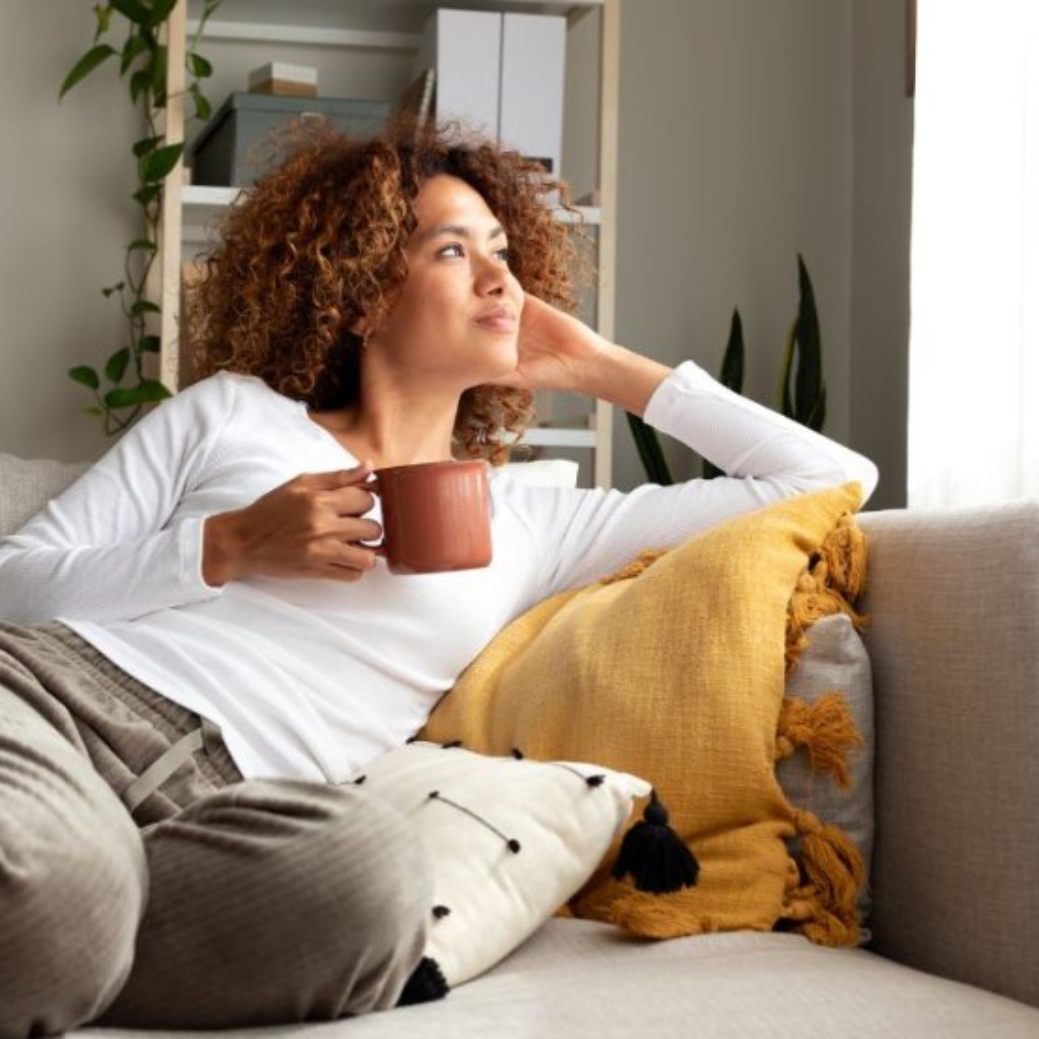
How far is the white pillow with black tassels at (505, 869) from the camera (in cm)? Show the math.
Edge pixels: (357, 789), (651, 789)
Real size ≈ 23.9 cm
Size in the image = 651 - 357 = 294 px
Focal length ≈ 1700 px
Depth = focal length × real size / size in the image = 1700 × 23.9 / 294 = 138.2 cm
